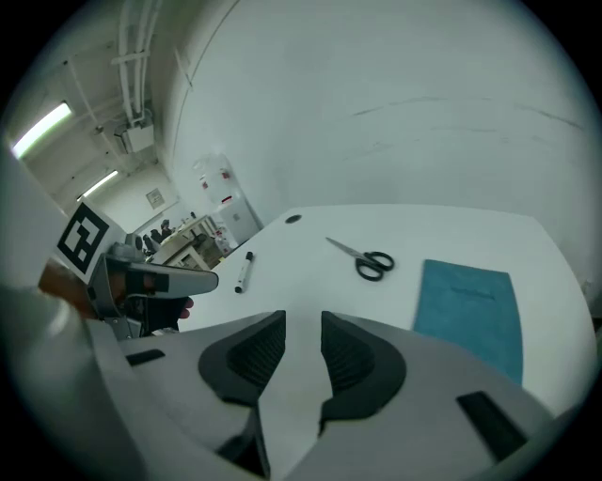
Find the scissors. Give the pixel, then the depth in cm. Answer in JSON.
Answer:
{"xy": [363, 259], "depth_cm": 24.0}

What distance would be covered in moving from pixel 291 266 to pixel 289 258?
0.029m

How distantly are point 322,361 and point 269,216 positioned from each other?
113.7 cm

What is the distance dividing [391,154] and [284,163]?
567 mm

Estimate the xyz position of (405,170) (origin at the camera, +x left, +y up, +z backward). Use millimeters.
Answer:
(-398, 270, -441)

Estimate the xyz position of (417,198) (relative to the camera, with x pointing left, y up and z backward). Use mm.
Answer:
(-464, 170, -468)

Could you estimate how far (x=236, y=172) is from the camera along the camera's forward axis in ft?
3.615

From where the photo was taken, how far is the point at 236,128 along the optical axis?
0.795 metres

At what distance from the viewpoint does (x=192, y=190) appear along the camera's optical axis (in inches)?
88.41

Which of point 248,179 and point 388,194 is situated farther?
point 248,179

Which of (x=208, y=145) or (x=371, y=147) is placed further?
(x=208, y=145)

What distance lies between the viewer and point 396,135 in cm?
39.0

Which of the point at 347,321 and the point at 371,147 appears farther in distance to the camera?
the point at 371,147

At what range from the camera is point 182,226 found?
2389mm

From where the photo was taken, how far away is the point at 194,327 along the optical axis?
23.7cm

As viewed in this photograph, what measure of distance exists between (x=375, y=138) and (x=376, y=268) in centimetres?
51.9

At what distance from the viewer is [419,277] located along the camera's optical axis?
178 millimetres

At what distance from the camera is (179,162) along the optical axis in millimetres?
1945
